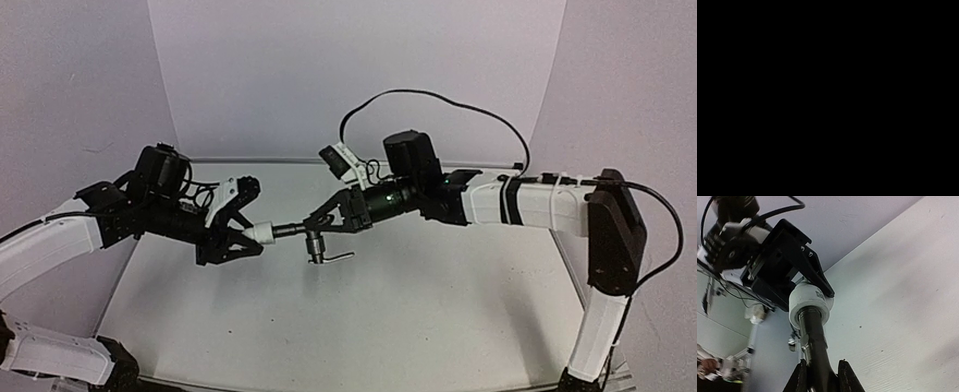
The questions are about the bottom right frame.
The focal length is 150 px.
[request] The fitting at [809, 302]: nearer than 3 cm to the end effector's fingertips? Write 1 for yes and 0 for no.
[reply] 0
